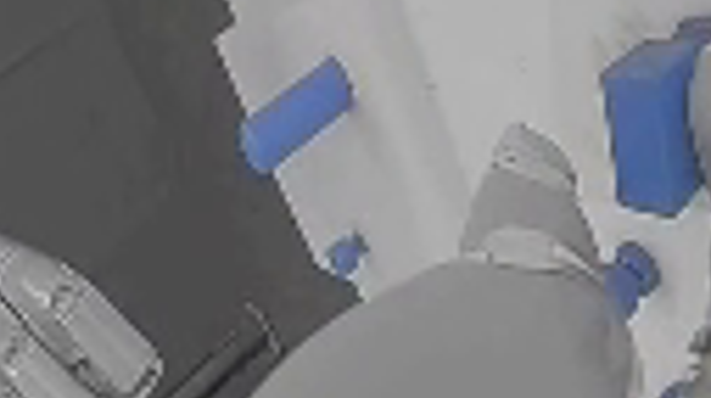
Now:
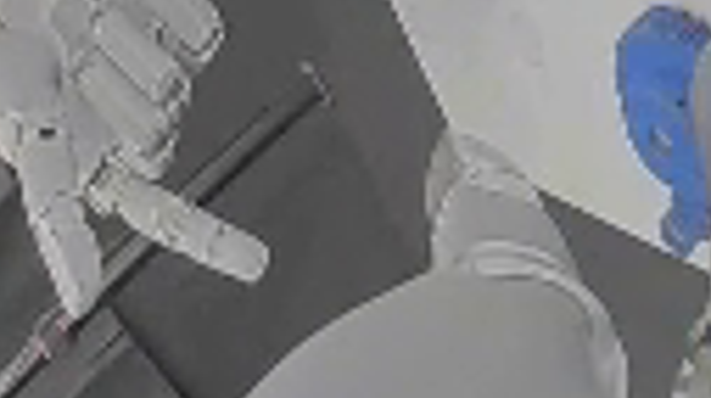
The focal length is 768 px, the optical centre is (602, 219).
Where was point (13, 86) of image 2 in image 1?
out of view
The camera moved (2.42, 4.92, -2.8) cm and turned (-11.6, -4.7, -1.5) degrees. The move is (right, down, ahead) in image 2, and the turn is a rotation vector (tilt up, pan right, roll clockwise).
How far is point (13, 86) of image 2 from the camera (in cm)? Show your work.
In image 1: out of view, so can't triangulate
Depth ≈ 23.4 cm
